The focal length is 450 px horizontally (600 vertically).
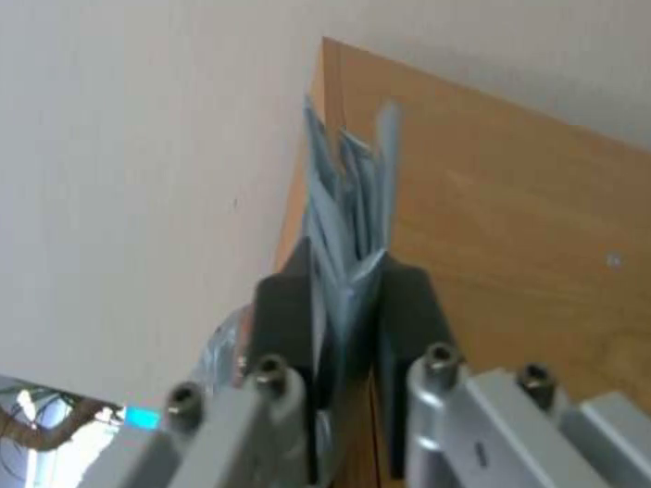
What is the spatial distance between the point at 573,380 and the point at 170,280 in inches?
16.85

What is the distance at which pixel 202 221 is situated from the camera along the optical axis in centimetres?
47.2

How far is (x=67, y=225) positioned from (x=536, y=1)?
1.597 ft

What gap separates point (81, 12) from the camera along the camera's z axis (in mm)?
377

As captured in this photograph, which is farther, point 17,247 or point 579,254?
point 17,247

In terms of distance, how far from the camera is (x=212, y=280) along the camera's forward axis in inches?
19.89

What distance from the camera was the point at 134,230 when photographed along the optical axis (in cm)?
47.3

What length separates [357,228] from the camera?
12.4 cm

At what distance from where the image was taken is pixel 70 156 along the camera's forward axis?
43.4 cm

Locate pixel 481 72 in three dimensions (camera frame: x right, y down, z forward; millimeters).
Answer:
(143, -118, 417)

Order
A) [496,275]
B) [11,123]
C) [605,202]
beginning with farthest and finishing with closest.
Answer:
1. [11,123]
2. [605,202]
3. [496,275]

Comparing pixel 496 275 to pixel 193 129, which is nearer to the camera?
pixel 496 275

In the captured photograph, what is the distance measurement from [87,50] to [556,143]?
0.388 m

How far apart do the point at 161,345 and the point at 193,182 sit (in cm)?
18.1

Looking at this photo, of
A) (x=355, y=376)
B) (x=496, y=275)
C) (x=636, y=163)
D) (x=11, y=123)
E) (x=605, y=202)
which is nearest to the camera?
(x=355, y=376)

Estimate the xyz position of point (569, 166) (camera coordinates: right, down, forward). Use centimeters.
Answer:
(15.5, -3.7, 29.2)

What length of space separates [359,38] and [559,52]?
7.21 inches

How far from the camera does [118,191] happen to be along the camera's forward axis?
452 millimetres

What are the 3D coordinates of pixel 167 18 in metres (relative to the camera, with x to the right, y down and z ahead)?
(-0.139, -0.148, 0.383)

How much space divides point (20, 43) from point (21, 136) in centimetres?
7.2

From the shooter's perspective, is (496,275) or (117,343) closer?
(496,275)

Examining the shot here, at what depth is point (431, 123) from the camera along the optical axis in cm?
27.7

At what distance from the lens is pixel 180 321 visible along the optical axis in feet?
1.738
